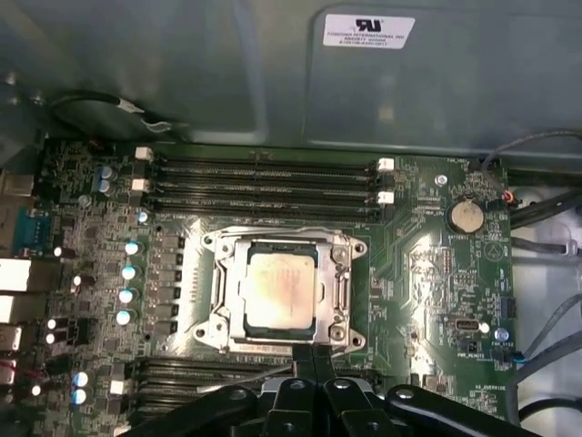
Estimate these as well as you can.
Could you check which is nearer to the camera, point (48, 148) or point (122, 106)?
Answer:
Point (122, 106)
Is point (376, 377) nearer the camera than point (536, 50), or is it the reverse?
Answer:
Point (536, 50)
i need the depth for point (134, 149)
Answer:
236 mm
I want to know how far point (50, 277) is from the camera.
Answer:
213 mm
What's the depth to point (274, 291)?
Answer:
212 mm
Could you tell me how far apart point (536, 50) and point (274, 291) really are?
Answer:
165 mm
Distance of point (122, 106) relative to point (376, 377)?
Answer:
206 mm
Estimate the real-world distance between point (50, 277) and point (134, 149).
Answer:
93 mm
